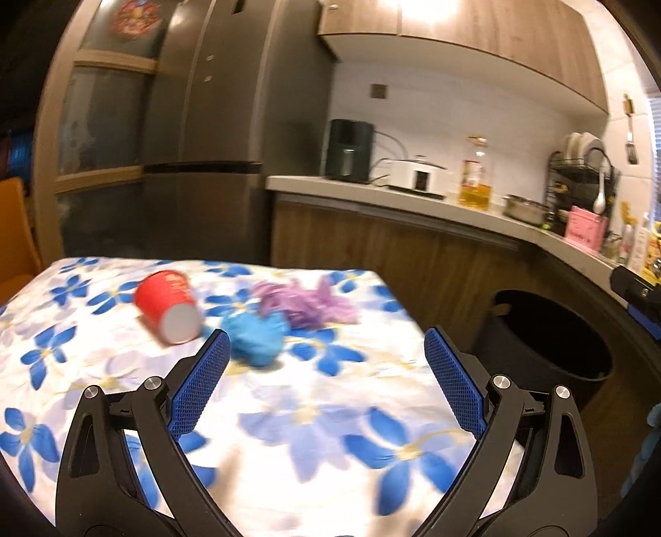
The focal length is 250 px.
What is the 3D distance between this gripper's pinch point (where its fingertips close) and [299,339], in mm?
169

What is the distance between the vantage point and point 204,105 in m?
0.726

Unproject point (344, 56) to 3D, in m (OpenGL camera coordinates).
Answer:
(0.093, 1.135, -1.040)

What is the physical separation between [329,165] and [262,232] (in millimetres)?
454

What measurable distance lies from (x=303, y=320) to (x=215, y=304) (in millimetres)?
128

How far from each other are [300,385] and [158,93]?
1.327 metres

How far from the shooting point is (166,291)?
230mm

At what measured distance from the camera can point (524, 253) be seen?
26.45 inches

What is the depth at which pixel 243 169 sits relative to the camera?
769mm

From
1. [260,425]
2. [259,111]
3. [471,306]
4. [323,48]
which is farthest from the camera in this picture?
[323,48]

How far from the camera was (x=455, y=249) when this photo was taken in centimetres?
75.8

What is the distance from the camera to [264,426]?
6.50 inches

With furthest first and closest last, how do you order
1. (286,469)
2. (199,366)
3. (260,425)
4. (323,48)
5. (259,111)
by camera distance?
(323,48) > (259,111) > (260,425) > (286,469) > (199,366)

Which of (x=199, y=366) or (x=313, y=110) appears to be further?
(x=313, y=110)

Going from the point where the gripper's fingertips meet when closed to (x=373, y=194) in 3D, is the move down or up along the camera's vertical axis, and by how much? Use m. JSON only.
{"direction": "up", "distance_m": 0.253}

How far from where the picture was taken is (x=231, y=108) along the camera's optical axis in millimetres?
703

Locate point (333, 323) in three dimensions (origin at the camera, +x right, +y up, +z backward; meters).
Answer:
(0.007, -0.084, -0.345)

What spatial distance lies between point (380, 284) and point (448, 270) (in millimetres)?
451

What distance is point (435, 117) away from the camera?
3.567 feet

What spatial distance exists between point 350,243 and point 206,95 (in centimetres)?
79.2

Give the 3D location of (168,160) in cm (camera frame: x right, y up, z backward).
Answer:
(-67.9, 43.6, -85.5)

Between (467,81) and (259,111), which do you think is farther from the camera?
(467,81)

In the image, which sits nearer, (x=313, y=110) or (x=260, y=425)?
(x=260, y=425)

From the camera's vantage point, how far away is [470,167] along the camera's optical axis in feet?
3.071

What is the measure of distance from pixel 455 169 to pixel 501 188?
292mm

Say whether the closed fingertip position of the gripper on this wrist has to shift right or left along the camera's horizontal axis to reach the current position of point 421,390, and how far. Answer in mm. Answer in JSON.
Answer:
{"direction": "right", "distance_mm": 97}

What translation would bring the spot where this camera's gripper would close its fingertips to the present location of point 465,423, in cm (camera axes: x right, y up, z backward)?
(4.6, -1.8, 6.9)
